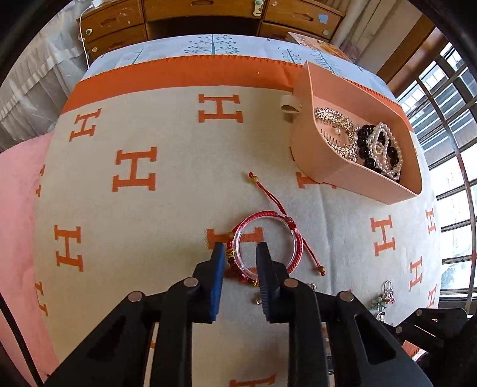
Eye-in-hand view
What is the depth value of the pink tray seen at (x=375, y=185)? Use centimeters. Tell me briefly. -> Estimated at 14.2 cm.
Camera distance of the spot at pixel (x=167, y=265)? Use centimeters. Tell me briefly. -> Maybe 13.4 cm.
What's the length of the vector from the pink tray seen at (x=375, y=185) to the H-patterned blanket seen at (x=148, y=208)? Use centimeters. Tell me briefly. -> Roughly 21.2 cm in a straight line.
